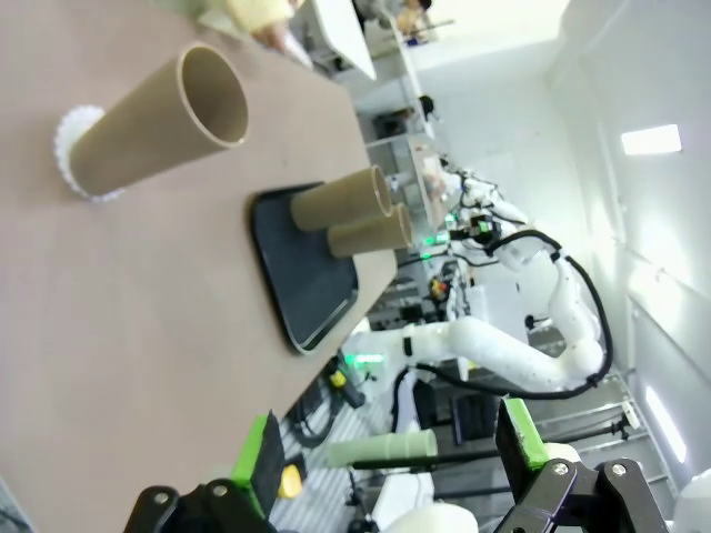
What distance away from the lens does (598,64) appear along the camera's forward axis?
3.162 metres

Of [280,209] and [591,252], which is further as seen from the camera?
[591,252]

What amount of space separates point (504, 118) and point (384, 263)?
440.4cm

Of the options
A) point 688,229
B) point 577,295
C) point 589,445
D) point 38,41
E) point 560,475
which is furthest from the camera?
point 589,445

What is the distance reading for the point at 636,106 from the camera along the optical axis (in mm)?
2743

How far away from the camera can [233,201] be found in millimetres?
540

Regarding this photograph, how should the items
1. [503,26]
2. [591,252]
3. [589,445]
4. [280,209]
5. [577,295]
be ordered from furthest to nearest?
[591,252] > [503,26] > [589,445] > [577,295] > [280,209]

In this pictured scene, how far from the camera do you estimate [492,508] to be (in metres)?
2.926

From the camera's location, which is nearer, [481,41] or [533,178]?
[481,41]

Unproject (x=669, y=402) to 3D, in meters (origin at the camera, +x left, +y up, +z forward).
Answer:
(-2.933, -1.203, 2.832)

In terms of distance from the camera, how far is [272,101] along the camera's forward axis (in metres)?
0.698

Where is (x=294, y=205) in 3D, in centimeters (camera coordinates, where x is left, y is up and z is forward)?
(10.0, 11.4, 67.8)

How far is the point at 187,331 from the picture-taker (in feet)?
1.349

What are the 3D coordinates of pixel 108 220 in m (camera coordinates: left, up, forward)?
(0.232, 0.050, 0.335)

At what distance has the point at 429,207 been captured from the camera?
7.746ft

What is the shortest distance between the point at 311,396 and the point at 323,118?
0.653 meters

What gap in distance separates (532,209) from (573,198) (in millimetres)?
573

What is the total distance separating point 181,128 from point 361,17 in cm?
387.8

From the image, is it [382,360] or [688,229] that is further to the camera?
[688,229]

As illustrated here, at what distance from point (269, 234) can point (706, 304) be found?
321.7cm

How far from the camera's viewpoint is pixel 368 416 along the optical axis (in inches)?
46.69

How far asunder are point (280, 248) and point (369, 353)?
60.0 centimetres

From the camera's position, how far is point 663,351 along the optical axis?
2971 millimetres
